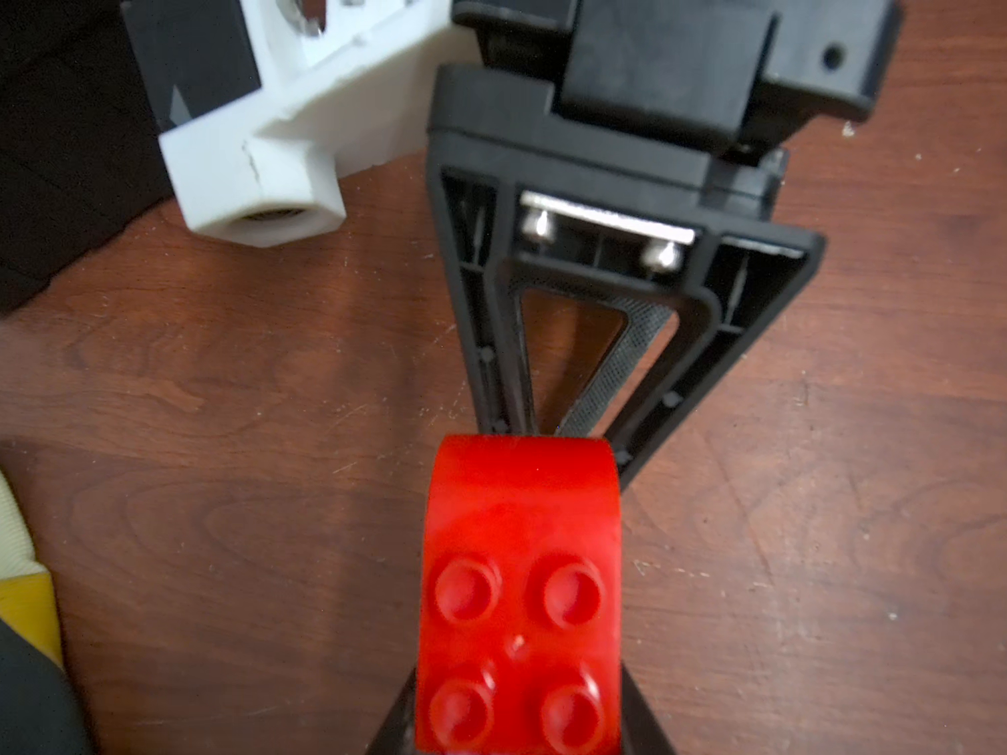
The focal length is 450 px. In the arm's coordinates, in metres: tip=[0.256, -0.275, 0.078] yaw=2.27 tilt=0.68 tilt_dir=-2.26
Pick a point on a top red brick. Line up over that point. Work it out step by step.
Top red brick: at (518, 555)
Spot straight below the gripper: (522, 666)
Error right in the picture ≈ 0.004 m
Error up in the picture ≈ 0.024 m
Picture right, in the arm's axes = (cos(yaw), sin(yaw)) = (cos(2.27), sin(2.27)) = (-0.644, 0.765)
Picture up, in the arm's axes = (-sin(yaw), cos(yaw)) = (-0.765, -0.644)
Move = error right × picture right + error up × picture up = 0.004 × (-0.644, 0.765) + 0.024 × (-0.765, -0.644) = (-0.021, -0.012) m
New position = tip + move = (0.256, -0.275) + (-0.021, -0.012) = (0.235, -0.287) m
Length of the move = √((-0.021)² + (-0.012)²) = 0.024 m
Lined up already (within 0.02 m)? 0.024 ≥ 0.02, so no
